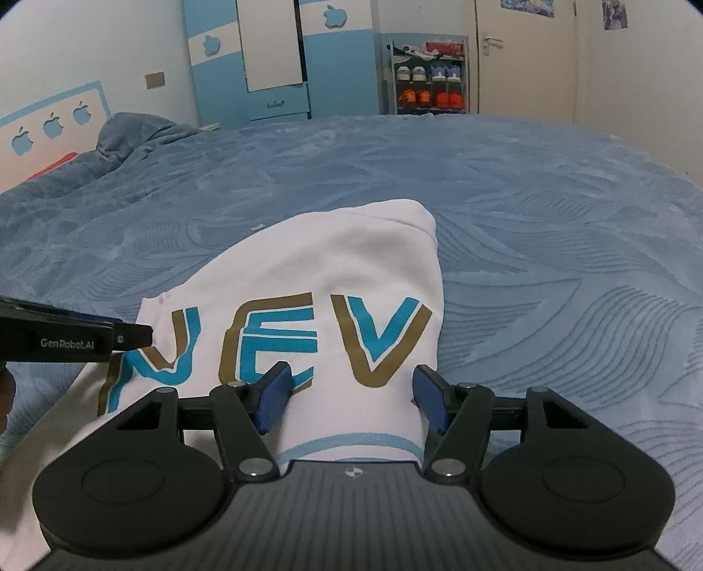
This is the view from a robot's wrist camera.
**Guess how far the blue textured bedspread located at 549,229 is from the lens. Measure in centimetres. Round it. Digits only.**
30

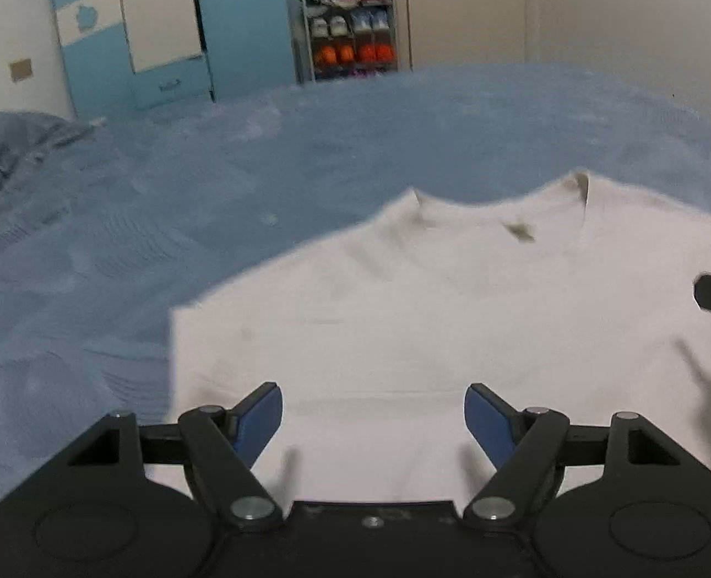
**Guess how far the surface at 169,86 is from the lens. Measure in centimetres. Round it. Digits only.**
156

